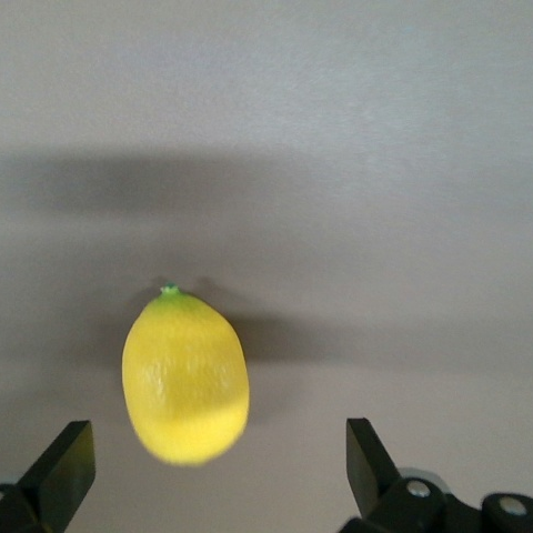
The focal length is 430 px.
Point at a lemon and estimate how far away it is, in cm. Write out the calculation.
Position in the image: (185, 382)
Edge pixels: (185, 293), (185, 464)
Apparent size = 464 − 293 = 171 px
Actual size ≈ 8.2 cm
Depth = focal length × actual size ÷ apparent size = 430 × 8.2 ÷ 171 = 20.6 cm
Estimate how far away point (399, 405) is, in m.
0.249
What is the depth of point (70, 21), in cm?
19.7
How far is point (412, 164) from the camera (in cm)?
21.4
